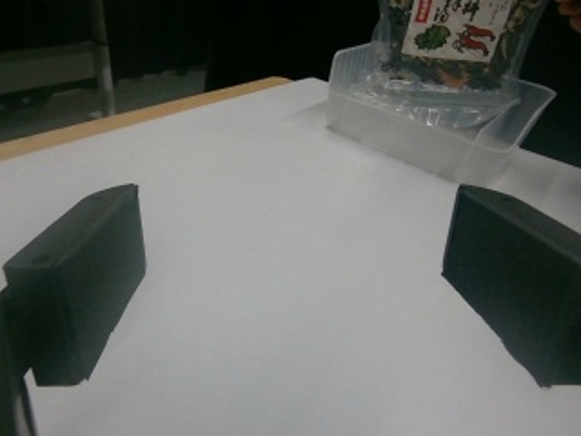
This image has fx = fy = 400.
Range to the bag at (456, 35)? Approximately 44 centimetres.
Please report the distance between the lens and the tray at (413, 138). Approximately 46 centimetres.
In this picture, how far from the camera is pixel (391, 35)? Approximately 46 centimetres.
